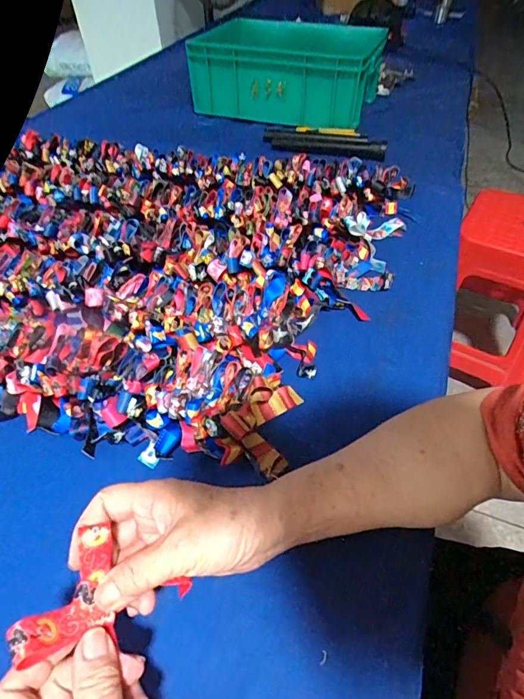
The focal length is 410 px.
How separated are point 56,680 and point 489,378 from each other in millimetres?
1292

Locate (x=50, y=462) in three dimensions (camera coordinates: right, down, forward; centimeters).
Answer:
(-21.0, 11.2, 41.0)

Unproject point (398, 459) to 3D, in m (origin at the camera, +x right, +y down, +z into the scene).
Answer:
(0.109, 0.089, 0.333)

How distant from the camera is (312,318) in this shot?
1.762ft

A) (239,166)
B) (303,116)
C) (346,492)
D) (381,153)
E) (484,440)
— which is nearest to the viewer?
(346,492)

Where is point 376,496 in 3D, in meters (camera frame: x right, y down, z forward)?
(0.089, 0.115, 0.324)

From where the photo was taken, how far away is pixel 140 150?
2.587ft

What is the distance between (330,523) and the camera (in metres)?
0.32

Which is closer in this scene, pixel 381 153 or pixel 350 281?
pixel 350 281

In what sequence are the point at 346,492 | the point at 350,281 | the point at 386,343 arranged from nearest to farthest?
the point at 346,492 < the point at 386,343 < the point at 350,281

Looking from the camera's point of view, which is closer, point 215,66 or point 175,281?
point 175,281

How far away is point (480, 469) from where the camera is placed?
34.9 cm

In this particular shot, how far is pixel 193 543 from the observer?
267 mm

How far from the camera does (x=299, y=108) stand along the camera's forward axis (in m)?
0.94

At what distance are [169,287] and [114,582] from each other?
0.34 metres

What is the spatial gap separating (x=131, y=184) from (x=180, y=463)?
1.683 feet

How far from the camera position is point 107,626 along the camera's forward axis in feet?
0.86

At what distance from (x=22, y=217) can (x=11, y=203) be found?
4.5 centimetres

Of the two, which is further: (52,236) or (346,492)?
(52,236)

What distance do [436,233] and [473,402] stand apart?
406 millimetres

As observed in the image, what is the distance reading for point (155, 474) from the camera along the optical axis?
0.41 metres

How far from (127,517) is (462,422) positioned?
278mm

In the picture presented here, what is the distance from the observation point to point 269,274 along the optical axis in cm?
50.7
